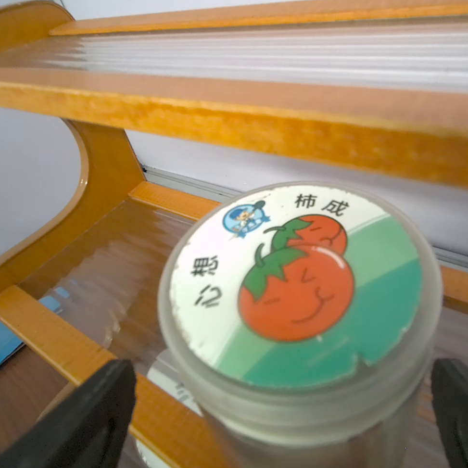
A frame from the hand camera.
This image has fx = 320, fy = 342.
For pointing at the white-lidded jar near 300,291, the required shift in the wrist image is up.
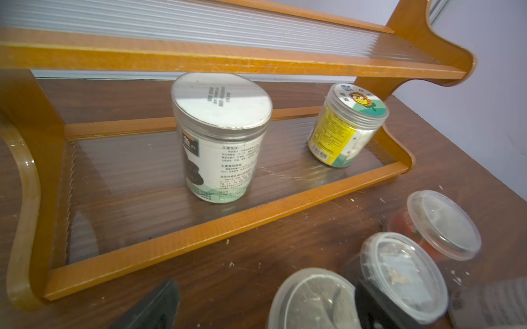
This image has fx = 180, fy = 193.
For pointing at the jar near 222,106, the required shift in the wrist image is up.
